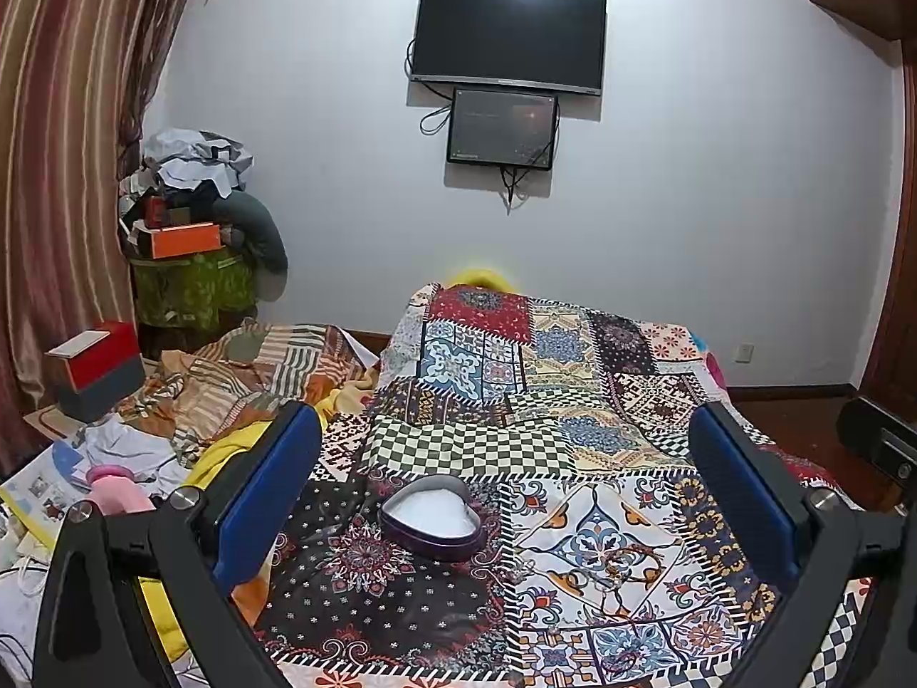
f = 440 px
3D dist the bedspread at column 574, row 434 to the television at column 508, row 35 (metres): 1.46
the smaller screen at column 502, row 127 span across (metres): 0.39
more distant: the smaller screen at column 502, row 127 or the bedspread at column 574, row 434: smaller screen
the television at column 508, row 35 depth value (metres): 1.48
